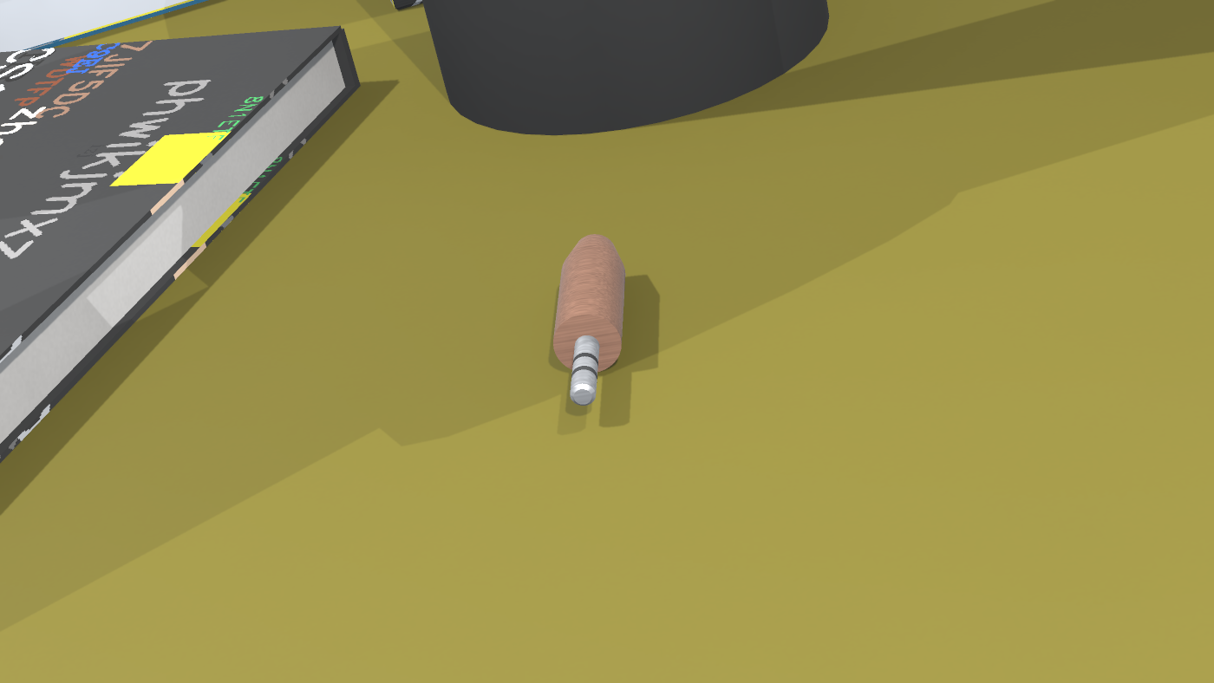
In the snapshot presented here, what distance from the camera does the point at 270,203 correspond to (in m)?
0.353

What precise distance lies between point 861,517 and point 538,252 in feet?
0.315

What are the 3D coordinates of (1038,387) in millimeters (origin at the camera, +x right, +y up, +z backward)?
(56, -6, -252)

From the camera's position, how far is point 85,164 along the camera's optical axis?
351mm

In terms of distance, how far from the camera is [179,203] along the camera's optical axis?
1.109 feet

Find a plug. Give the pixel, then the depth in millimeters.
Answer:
(590, 314), 273 millimeters

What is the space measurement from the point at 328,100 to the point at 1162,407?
19.8 cm

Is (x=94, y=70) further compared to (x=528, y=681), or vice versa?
(x=94, y=70)

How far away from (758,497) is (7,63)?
23.4 cm

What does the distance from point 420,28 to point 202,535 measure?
181 mm

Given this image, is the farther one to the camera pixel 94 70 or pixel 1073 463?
pixel 94 70

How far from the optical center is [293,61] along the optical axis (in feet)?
1.231

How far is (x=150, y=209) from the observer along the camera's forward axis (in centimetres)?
32.7

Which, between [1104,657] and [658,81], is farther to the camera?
[658,81]

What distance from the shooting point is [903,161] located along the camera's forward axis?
0.315 m

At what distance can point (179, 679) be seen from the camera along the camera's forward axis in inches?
9.27

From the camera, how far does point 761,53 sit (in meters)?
0.351

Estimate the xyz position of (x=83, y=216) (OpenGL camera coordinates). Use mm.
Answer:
(-89, 21, -330)
